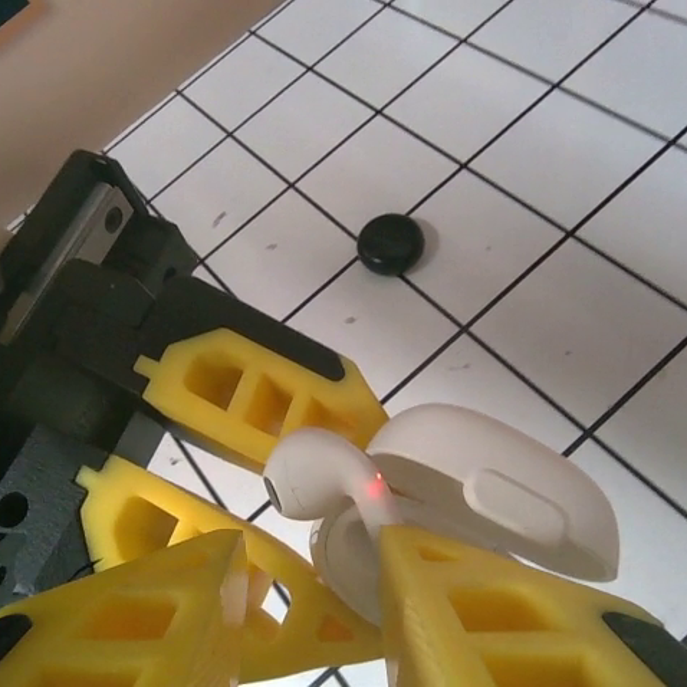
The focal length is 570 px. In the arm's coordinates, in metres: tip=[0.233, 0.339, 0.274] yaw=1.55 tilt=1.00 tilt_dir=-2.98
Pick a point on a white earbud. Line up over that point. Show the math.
White earbud: at (312, 479)
Where the gripper would land: (322, 563)
Gap right in the picture ≈ 0.002 m
Gap up in the picture ≈ 0.012 m
Picture right, in the arm's axes = (cos(yaw), sin(yaw)) = (cos(1.55), sin(1.55)) = (0.021, 1.000)
Picture up, in the arm's axes = (-sin(yaw), cos(yaw)) = (-1.000, 0.021)
Move = gap right · picture right + gap up · picture up = 0.002 · (0.021, 1.000) + 0.012 · (-1.000, 0.021) = (-0.012, 0.002) m
Goal = tip + move = (0.233, 0.339) + (-0.012, 0.002) = (0.221, 0.341) m
Distance to move = √((-0.012)² + 0.002²) = 0.012 m
Lined up before moving (within 0.02 m)? 0.012 < 0.02, so yes
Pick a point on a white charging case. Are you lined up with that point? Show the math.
White charging case: at (493, 499)
Where the gripper would land: (322, 563)
Gap right in the picture ≈ 0.030 m
Gap up in the picture ≈ 0.007 m
Picture right, in the arm's axes = (cos(yaw), sin(yaw)) = (cos(1.55), sin(1.55)) = (0.021, 1.000)
Picture up, in the arm's axes = (-sin(yaw), cos(yaw)) = (-1.000, 0.021)
Move = gap right · picture right + gap up · picture up = 0.030 · (0.021, 1.000) + 0.007 · (-1.000, 0.021) = (-0.006, 0.030) m
Goal = tip + move = (0.233, 0.339) + (-0.006, 0.030) = (0.227, 0.369) m
Distance to move = √((-0.006)² + 0.030²) = 0.031 m
Lined up (within 0.02 m)? 0.031 ≥ 0.02, so no
